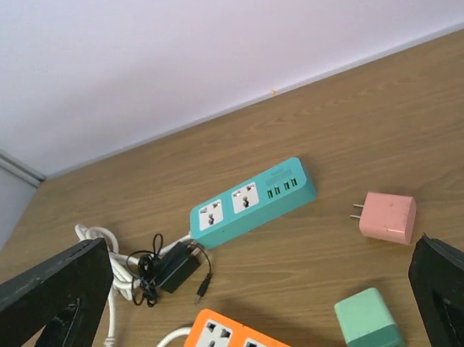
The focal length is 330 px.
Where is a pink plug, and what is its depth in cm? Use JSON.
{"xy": [387, 217], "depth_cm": 30.3}
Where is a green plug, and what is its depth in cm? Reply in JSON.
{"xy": [368, 322], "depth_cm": 25.8}
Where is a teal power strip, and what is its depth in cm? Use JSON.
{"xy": [252, 203], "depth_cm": 38.8}
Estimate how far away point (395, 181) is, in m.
0.351
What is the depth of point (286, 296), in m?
0.331
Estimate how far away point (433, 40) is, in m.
0.453
